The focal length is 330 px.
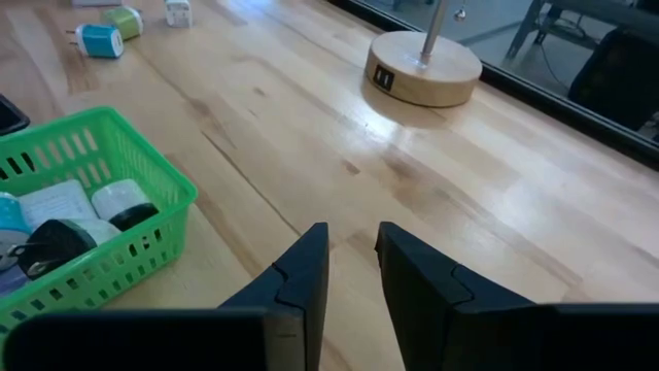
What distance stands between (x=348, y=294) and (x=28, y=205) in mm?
200

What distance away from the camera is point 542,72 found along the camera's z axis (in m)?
2.60

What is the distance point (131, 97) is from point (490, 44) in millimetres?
3366

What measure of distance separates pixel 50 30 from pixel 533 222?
0.57m

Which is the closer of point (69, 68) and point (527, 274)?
point (527, 274)

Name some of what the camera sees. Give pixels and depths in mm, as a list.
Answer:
- green tray (154, 191): 213 mm

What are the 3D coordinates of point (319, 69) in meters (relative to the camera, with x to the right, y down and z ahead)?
(-0.011, -0.142, 0.421)

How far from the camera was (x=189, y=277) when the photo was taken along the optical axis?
20.8 centimetres

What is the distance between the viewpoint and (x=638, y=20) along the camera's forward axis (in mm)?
2100

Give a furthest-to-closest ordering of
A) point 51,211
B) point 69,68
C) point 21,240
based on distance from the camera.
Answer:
1. point 69,68
2. point 51,211
3. point 21,240

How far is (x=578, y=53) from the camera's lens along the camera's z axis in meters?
2.62

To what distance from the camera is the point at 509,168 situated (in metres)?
0.33

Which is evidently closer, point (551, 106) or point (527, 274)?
point (527, 274)

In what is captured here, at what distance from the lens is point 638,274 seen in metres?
0.26

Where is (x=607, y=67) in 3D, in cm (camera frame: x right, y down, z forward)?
(184.1, -76.0, 219.6)

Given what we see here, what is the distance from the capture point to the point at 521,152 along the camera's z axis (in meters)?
0.35

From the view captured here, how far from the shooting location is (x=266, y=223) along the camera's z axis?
0.25 metres

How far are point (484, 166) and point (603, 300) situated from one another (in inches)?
5.54
